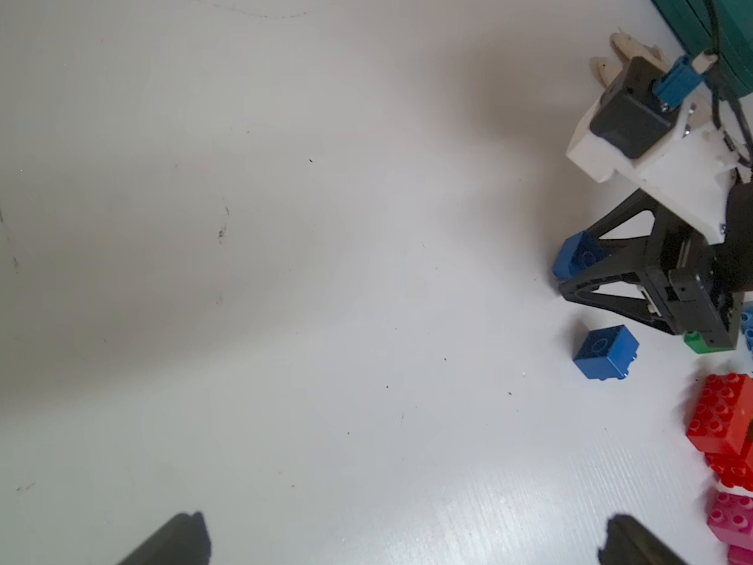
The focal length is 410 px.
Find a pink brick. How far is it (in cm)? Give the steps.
Pixel: (738, 520)
Edge pixels: (734, 546), (747, 497)
Span in the image = √((747 − 734)² + (546 − 497)²) = 51 px
Physical span ≈ 3.8 cm
Depth = focal length × physical span ÷ span in the image = 410 × 3.8 ÷ 51 = 30.5 cm
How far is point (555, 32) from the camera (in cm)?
38.0
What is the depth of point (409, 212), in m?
0.282
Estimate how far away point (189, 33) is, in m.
0.247
